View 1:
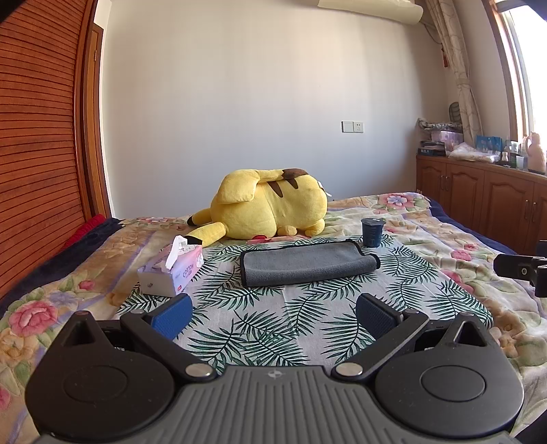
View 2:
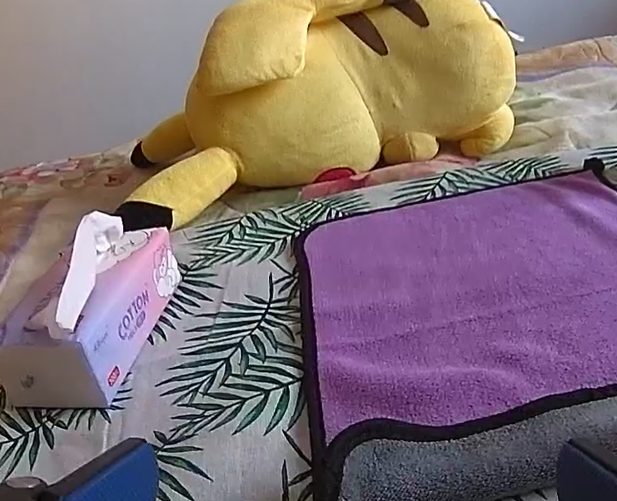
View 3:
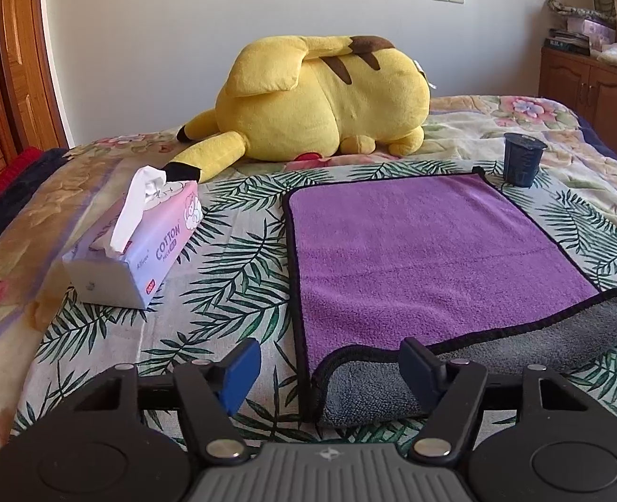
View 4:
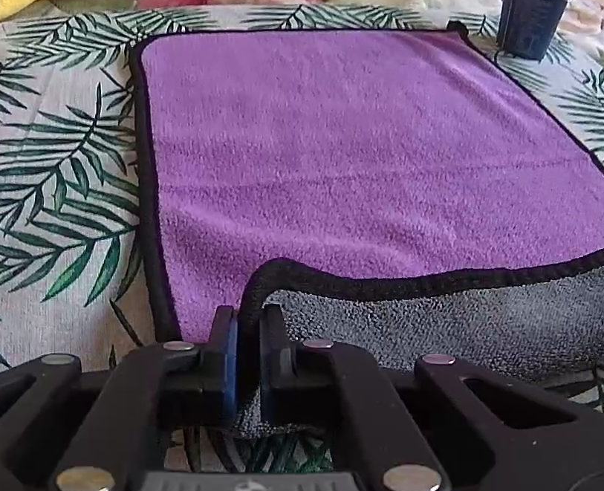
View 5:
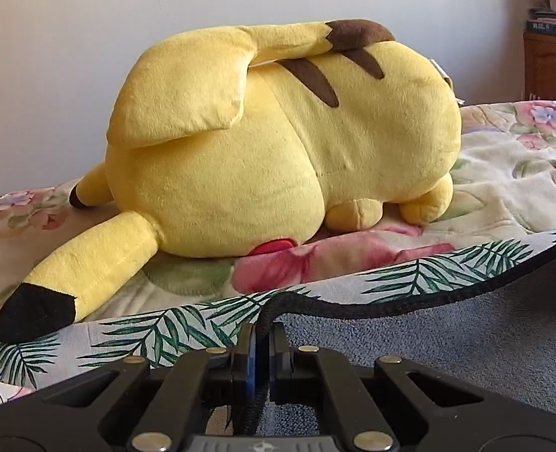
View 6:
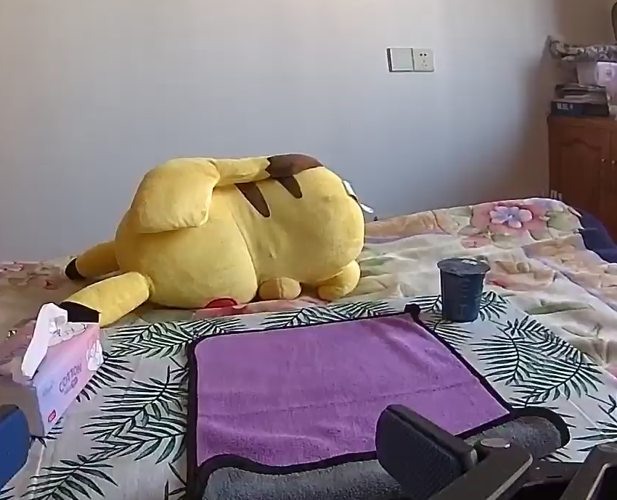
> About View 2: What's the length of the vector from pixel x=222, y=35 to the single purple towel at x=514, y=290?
1.4 feet
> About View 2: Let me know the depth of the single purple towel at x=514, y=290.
1.3 feet
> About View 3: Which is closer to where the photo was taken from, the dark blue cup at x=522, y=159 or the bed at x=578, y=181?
The dark blue cup
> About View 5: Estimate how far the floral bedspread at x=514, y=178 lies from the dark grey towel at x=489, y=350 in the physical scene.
1.2 feet
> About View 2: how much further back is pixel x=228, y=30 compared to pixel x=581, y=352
1.0 feet
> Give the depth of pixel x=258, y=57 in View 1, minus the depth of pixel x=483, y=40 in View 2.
2.8 feet
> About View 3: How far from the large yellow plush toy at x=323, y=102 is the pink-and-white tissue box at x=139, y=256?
1.4 feet
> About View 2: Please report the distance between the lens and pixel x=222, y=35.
2.1 feet
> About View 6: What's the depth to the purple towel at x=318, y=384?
1.7 feet
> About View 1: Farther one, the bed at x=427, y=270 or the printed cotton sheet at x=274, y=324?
The bed
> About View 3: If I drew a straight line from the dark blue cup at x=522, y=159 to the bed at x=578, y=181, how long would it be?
0.7 feet
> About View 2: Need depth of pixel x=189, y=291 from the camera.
1.6 feet
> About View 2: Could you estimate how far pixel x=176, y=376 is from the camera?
1.3 feet
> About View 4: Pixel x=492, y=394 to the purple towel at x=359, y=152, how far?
0.7 feet
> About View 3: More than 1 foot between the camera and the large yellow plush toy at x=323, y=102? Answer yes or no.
Yes
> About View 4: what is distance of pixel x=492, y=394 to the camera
0.3 feet
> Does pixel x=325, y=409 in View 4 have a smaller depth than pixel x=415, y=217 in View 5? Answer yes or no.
Yes
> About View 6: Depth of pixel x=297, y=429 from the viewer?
1.4 feet
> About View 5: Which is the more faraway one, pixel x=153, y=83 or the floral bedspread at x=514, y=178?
The floral bedspread at x=514, y=178
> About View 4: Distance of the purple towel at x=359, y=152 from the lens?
1.0 feet
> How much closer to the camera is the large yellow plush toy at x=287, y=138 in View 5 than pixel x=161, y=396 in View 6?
0.6 feet
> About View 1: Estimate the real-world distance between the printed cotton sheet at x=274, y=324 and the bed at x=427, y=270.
1.2 feet
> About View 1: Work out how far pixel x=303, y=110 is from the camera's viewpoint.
5.4 feet
